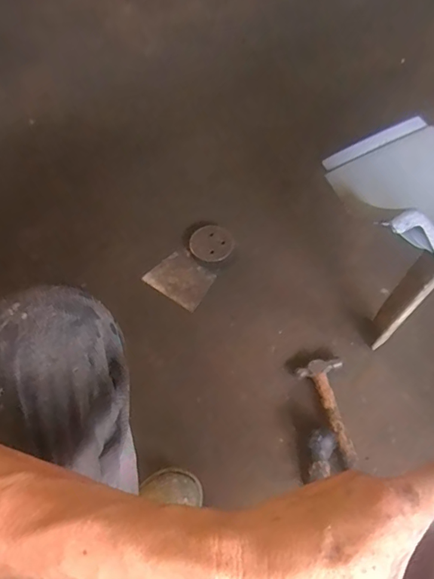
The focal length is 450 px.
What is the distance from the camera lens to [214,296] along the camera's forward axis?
823 millimetres

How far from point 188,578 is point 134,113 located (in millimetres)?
1106

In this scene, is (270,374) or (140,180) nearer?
(270,374)

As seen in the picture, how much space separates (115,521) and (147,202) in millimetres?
805

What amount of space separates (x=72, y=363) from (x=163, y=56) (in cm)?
108.3

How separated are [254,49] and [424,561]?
4.020 ft

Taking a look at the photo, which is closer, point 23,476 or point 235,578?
point 235,578

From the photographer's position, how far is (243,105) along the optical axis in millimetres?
1080

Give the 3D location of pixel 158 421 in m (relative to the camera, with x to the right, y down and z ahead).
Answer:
(-0.089, 0.202, 0.694)

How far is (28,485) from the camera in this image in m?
0.227

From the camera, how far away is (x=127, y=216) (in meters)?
0.933

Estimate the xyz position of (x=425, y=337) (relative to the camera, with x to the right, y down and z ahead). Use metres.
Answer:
(0.350, 0.081, 0.764)

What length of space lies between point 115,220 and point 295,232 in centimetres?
36.3

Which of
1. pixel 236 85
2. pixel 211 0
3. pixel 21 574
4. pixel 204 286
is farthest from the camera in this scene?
pixel 211 0

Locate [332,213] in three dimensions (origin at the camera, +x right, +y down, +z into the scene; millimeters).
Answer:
(231, -153, 912)

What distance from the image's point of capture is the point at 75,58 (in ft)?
3.983

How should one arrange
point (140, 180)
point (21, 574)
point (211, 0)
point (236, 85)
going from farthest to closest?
point (211, 0) > point (236, 85) > point (140, 180) > point (21, 574)

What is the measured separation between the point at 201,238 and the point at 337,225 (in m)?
0.271

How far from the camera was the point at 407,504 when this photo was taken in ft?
0.671

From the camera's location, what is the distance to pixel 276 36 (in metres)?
1.219

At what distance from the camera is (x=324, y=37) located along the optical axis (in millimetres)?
1235

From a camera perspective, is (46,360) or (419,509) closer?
(419,509)

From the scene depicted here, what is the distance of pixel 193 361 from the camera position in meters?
0.758
